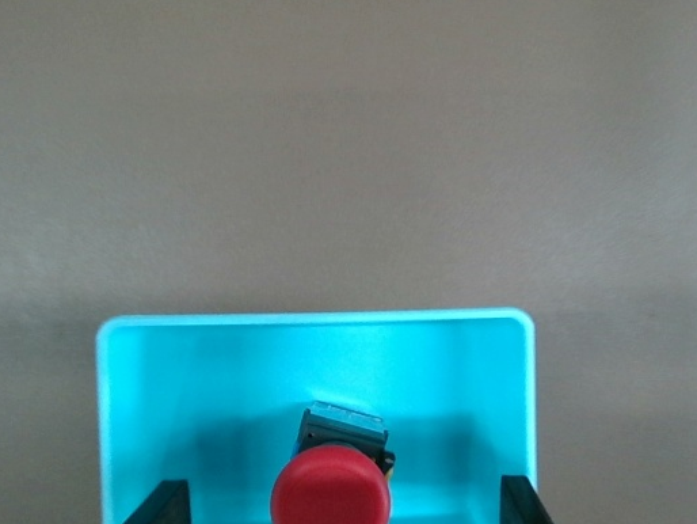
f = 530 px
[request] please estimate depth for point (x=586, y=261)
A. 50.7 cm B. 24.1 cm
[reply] B.
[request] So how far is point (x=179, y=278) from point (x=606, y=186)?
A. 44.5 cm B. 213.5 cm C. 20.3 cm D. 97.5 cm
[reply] C.
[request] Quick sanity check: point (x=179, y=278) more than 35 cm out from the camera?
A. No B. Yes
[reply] A.
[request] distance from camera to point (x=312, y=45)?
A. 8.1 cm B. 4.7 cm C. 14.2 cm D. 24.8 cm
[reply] D.
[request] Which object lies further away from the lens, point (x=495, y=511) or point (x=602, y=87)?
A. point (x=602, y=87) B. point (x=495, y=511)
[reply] A.
